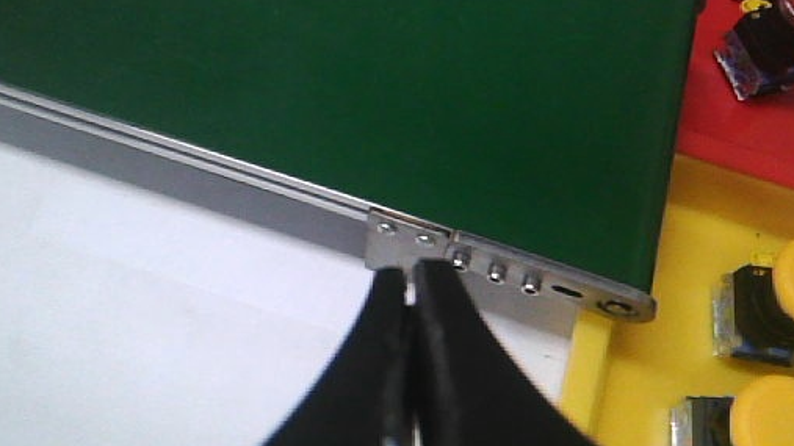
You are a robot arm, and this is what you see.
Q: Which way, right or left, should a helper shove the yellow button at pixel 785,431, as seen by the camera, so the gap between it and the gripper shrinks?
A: left
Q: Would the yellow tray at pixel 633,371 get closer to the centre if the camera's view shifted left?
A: no
